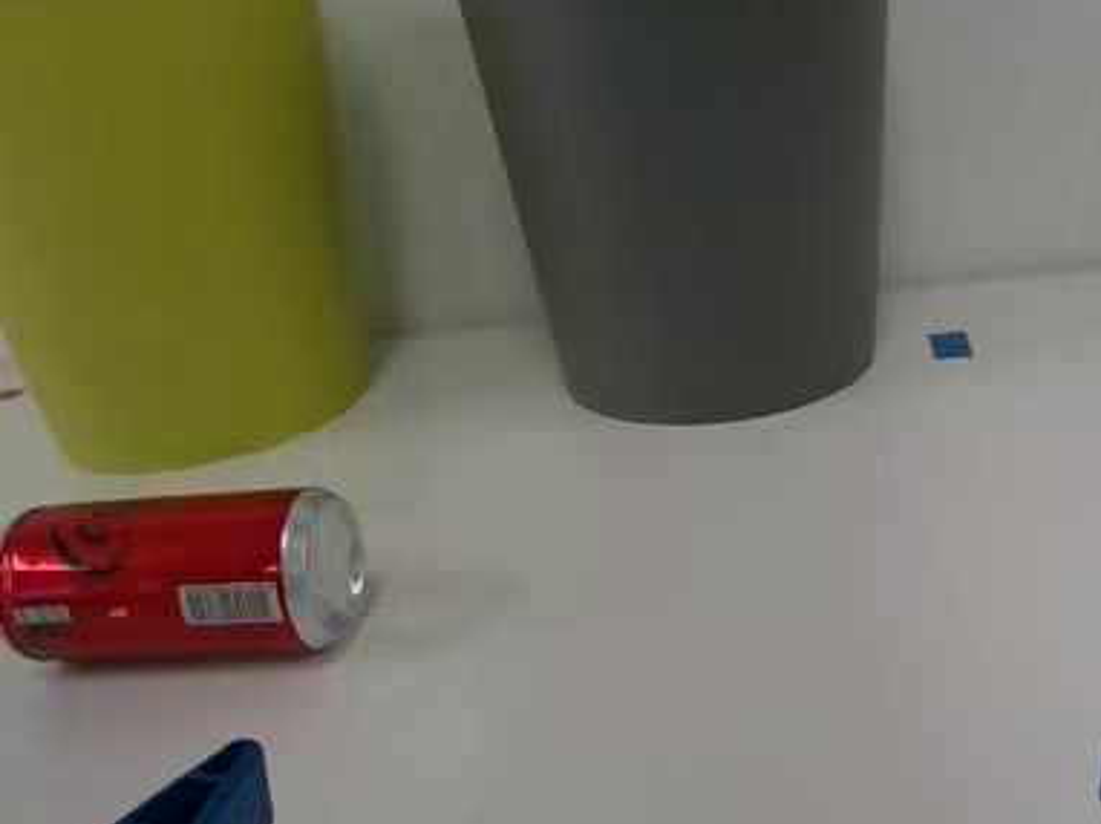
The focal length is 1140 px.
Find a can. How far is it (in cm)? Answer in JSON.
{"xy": [180, 580], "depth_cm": 34.4}
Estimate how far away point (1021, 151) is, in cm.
63.4
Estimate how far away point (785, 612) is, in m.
0.359
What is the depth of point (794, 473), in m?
0.452
